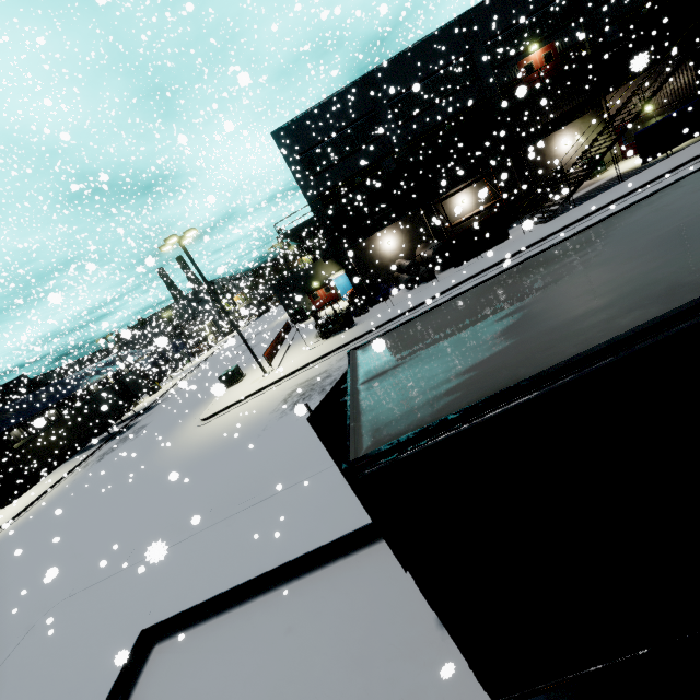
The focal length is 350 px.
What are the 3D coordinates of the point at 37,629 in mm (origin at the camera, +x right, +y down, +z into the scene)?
(-8539, 7641, 9570)

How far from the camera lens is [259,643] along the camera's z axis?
6289 mm

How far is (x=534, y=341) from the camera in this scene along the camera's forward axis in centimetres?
266

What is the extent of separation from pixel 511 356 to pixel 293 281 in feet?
123

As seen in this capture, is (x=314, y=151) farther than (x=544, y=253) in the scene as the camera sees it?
Yes

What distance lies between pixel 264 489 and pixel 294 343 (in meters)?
19.5

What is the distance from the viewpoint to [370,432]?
2.69 metres

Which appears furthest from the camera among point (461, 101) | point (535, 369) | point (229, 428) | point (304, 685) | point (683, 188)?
point (461, 101)

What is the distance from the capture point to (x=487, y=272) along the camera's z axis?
19.3 meters

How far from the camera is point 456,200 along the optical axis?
95.9ft

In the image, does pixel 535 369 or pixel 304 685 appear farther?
pixel 304 685

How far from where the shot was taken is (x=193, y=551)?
911cm

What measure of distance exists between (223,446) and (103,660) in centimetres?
899

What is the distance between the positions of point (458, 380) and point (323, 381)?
14.6 metres

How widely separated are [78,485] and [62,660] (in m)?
20.3

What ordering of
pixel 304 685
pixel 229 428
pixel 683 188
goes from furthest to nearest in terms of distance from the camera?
pixel 229 428
pixel 304 685
pixel 683 188

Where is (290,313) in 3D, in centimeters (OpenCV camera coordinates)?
(-668, -411, 3922)

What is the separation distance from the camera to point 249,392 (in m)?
21.5

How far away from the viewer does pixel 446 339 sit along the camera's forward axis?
140 inches

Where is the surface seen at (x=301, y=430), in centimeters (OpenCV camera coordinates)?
(-184, 303, 1321)

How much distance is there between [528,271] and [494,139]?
3027 centimetres

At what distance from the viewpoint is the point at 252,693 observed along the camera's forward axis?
5559 millimetres

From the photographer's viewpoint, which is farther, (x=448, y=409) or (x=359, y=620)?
(x=359, y=620)
